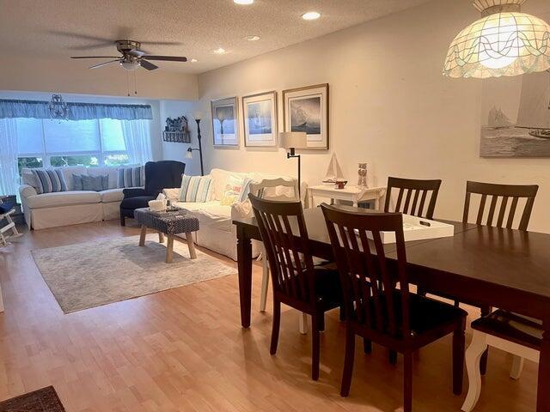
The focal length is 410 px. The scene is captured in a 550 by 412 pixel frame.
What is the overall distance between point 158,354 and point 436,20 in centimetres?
336

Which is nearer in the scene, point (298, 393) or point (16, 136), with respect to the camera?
point (298, 393)

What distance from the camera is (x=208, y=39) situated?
15.0ft

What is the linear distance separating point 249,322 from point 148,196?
431 cm

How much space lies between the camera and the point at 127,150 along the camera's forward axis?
8.12 meters

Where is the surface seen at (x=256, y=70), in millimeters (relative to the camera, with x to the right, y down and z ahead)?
(-249, -1825, 5574)

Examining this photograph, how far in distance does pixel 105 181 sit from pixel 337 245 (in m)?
6.39

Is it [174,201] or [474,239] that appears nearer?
[474,239]

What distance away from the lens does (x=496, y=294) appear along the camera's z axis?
150 centimetres

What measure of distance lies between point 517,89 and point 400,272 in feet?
7.01

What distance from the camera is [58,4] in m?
3.34

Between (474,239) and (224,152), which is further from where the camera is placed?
(224,152)

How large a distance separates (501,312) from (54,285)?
3614mm

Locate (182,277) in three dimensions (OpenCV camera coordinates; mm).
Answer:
(-878, 682, 3930)

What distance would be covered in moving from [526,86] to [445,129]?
0.71 m

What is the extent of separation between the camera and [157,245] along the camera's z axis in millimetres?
5152

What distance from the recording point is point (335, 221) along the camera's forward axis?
180 centimetres

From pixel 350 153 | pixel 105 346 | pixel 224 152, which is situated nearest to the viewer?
pixel 105 346

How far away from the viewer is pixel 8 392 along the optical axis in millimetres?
2170

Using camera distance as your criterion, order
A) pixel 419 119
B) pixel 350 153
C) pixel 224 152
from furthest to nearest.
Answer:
pixel 224 152, pixel 350 153, pixel 419 119

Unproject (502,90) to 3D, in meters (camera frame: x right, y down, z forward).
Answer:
(1.71, -0.87, 3.11)

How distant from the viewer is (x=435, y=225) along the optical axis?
2.22 metres

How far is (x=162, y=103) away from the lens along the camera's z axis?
8.10m
